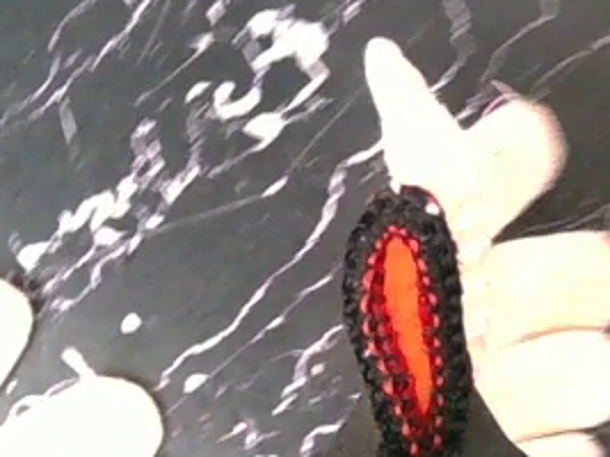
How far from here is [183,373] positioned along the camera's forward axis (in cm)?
28.2

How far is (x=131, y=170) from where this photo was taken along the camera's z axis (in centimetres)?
29.2

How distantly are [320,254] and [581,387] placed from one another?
0.092m

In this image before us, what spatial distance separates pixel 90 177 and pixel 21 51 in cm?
4.6

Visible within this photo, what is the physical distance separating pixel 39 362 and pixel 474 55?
166mm

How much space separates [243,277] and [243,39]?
7.6 cm

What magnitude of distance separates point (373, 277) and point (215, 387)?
18.6 cm

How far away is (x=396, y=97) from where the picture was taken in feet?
0.952

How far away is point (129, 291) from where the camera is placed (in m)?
0.287

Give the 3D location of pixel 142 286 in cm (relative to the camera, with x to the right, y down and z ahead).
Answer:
(-4.9, 1.8, 28.7)

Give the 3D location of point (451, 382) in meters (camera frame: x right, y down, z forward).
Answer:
(0.018, 0.019, 0.106)

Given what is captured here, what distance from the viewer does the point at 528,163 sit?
0.284 m

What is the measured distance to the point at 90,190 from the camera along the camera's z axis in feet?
0.959

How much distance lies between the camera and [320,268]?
28.4 centimetres

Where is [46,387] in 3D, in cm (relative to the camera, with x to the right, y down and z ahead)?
(-7.7, 4.8, 28.4)

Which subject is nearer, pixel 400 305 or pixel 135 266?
pixel 400 305

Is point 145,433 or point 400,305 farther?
point 145,433

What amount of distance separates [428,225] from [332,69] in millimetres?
197

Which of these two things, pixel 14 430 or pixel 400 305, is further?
pixel 14 430

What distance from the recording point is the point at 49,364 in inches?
11.23

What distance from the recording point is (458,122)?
28.8cm
